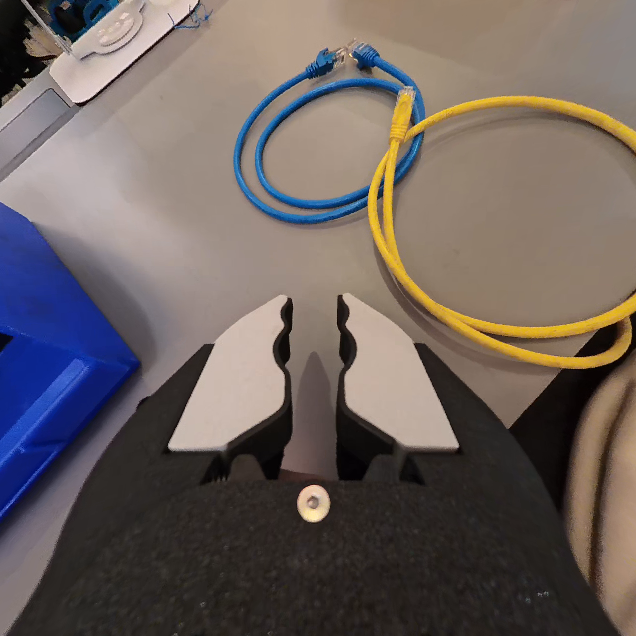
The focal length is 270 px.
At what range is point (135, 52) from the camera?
0.36 m

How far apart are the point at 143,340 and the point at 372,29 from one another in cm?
36.1

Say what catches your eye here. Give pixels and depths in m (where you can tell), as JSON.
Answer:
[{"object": "coiled yellow cord", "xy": [385, 240]}, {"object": "grey counter", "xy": [144, 192], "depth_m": 0.272}, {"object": "coiled blue cord", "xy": [276, 214]}, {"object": "blue bin", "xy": [51, 344], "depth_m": 0.139}]

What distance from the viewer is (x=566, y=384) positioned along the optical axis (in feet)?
0.47

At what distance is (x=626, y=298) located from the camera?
5.69 inches

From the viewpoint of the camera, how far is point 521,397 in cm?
14.3

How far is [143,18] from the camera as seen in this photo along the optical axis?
38.3 cm

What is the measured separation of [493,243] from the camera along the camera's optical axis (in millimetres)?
171

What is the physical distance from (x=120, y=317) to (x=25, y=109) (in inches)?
17.49

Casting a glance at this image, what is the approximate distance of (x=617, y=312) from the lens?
5.42 inches

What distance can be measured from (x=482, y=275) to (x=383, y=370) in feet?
0.41

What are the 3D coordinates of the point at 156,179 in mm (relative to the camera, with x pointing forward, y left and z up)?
(274, 165, 142)

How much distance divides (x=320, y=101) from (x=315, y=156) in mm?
65

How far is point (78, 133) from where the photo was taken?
340 millimetres

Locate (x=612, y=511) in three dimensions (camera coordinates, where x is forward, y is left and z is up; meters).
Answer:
(0.139, -0.153, -0.101)

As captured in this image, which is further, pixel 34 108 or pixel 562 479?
pixel 34 108

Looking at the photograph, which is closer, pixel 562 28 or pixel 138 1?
pixel 562 28

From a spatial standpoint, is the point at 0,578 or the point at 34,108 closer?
the point at 0,578
